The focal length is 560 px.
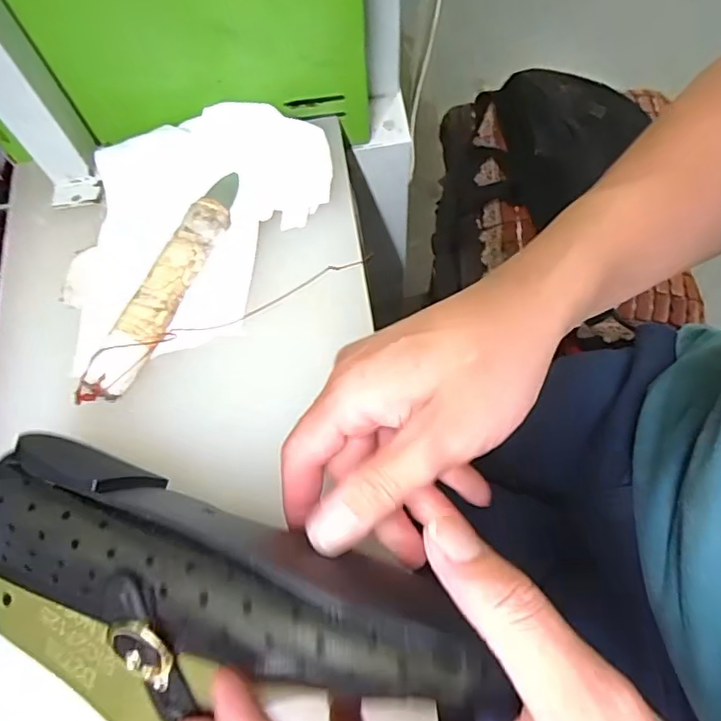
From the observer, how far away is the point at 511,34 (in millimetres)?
1462

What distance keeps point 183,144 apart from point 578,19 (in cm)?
157.1

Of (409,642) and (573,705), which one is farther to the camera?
(409,642)

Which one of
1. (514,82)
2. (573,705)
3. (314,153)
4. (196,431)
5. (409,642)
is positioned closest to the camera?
(573,705)

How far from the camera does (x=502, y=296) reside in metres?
0.237

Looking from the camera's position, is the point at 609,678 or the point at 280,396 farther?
the point at 280,396

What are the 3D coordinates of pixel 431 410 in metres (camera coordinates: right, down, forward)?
(0.028, 0.020, 0.225)

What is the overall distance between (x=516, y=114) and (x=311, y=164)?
13.50 inches

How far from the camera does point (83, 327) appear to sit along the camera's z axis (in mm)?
353

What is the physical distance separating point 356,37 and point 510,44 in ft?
4.221

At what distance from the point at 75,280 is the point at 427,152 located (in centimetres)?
121.6

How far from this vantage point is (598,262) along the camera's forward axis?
9.63 inches

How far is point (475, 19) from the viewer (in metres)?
1.434

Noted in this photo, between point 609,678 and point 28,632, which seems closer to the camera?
point 609,678

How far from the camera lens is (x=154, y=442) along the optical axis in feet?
1.094

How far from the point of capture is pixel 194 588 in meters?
0.212

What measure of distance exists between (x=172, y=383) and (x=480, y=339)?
0.198 meters

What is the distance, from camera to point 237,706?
19.1cm

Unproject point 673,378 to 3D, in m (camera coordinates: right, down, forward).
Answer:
(0.197, 0.012, 0.353)

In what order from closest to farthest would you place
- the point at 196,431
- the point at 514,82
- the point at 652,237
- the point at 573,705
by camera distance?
1. the point at 573,705
2. the point at 652,237
3. the point at 196,431
4. the point at 514,82

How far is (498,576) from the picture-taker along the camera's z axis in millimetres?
178

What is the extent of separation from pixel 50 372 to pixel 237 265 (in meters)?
0.131

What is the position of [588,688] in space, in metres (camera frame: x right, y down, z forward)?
(0.064, 0.092, 0.157)
